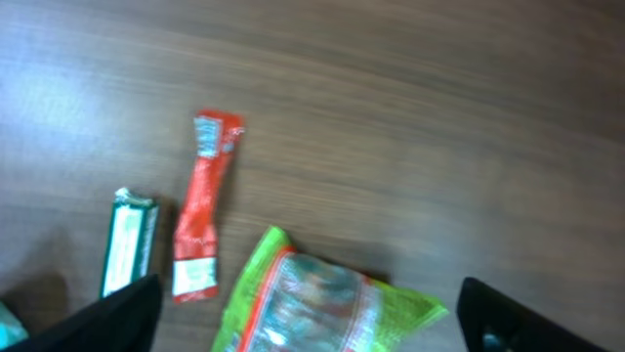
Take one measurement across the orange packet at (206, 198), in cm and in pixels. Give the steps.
Actual size: about 14.9 cm
Edge pixels: (190, 300), (220, 111)
Apparent size = sqrt((220 - 190)^2 + (300 - 111)^2) = 191 px
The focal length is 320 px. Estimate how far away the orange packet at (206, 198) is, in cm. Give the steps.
Depth = focal length * actual size / apparent size = 320 * 14.9 / 191 = 25.0 cm
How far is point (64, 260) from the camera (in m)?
0.24
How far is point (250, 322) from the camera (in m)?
0.23
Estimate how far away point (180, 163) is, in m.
0.25
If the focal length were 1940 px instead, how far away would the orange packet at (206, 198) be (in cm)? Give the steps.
Depth = focal length * actual size / apparent size = 1940 * 14.9 / 191 = 151.3 cm
